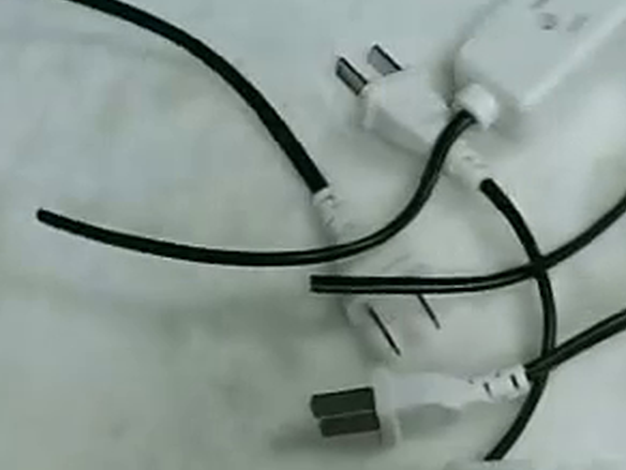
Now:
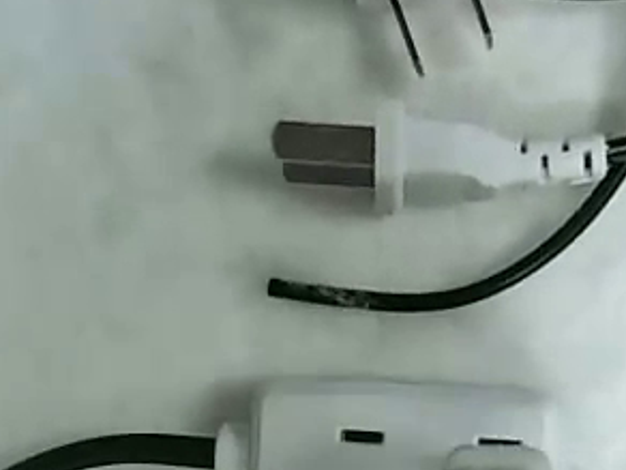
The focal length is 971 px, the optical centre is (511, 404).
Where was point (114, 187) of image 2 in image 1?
[210, 469]
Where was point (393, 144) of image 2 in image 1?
[386, 392]
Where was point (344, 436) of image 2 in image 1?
out of view
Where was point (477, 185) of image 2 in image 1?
[445, 411]
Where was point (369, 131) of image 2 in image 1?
[370, 390]
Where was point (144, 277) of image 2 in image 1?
out of view
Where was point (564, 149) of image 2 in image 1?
[497, 375]
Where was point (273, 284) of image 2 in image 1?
out of view
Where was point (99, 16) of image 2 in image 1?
[192, 367]
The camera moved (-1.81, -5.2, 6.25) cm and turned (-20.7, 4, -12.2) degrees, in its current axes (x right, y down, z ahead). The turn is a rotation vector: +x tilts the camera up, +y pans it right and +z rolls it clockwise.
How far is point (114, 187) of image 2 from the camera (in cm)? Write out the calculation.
Match in image 1: (210, 469)
Lens distortion: small
With the camera's turn undone = (210, 469) rotated by (20.7, -4, 12.2) degrees = (146, 29)
Disparity in y = 29 - 187 = -158 px
Pixels from centre = 29 - 404 = -375 px
Depth = (focal length * move down - pixels from centre * move ahead) / disparity = (971 * (-5.2) - (-375) * 6.25) / (-158) = (-5049.2 - (-2343.75)) / (-158) = -2705.45 / (-158) = 17.1 cm
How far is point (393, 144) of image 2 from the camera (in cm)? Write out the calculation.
Match in image 1: (386, 392)
Lens distortion: small
With the camera's turn undone = (386, 392) rotated by (20.7, -4, 12.2) degrees = (349, -14)
Disparity in y = -14 - 144 = -158 px
Pixels from centre = -14 - 404 = -418 px
Depth = (focal length * move down - pixels from centre * move ahead) / disparity = (971 * (-5.2) - (-418) * 6.25) / (-158) = (-5049.2 - (-2612.5)) / (-158) = -2436.7 / (-158) = 15.4 cm
